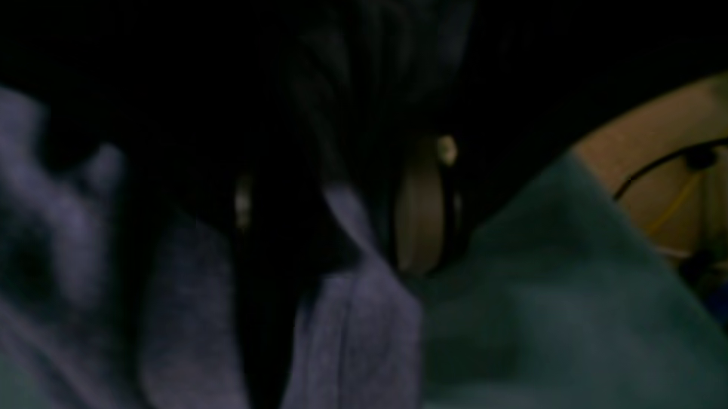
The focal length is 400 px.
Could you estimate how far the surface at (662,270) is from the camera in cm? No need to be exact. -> 24cm
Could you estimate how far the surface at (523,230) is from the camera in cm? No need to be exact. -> 21cm
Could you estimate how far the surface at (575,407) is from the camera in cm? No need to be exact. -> 22cm
